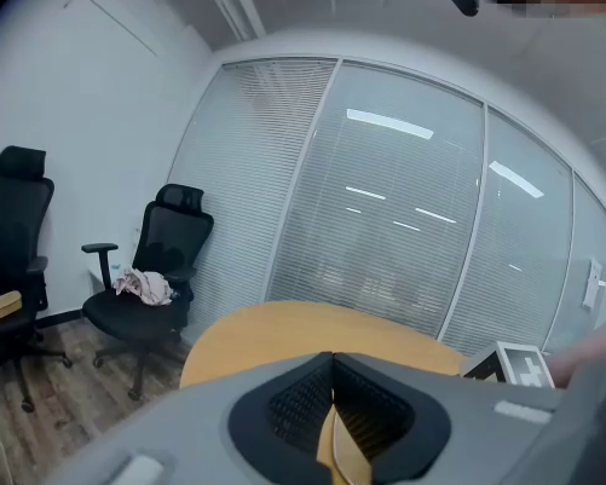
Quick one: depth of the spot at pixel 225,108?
130.1 centimeters
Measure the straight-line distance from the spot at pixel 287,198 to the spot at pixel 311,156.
30.8 centimeters
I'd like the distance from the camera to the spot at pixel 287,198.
110.3 centimeters
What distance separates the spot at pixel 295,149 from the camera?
112.6 centimeters
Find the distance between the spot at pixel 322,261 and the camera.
104.3 centimeters
